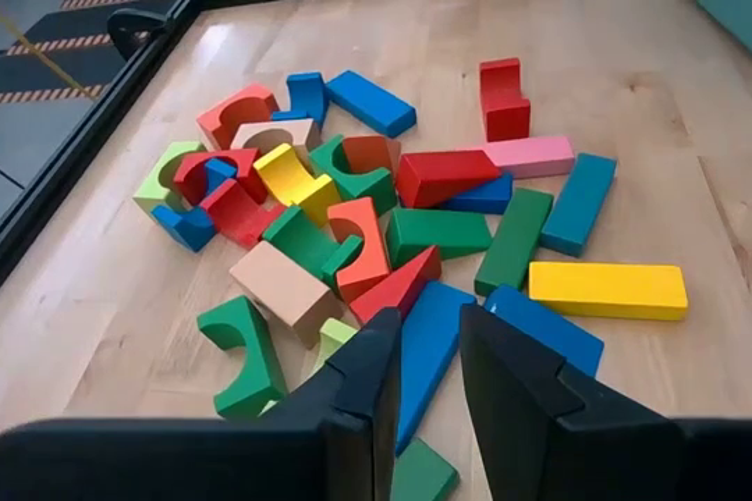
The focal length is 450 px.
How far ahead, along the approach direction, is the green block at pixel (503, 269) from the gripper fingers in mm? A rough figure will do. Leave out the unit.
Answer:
136
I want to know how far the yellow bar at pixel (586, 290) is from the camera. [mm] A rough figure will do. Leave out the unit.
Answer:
233
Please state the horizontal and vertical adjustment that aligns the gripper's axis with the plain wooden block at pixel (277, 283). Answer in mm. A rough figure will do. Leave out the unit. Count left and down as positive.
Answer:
(72, 45)
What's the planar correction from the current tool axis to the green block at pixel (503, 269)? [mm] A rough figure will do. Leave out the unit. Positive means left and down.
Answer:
(-53, 37)
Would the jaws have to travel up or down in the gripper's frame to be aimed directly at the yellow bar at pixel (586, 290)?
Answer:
down
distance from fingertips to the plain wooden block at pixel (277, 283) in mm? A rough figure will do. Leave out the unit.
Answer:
160
